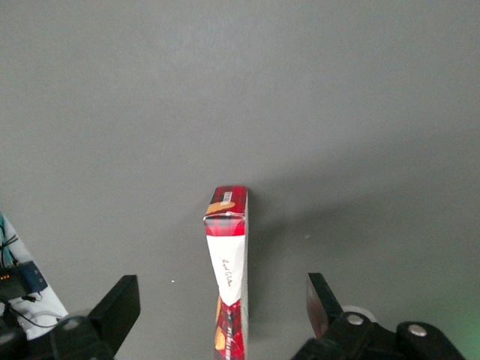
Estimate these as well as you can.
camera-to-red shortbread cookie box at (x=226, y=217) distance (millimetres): 291
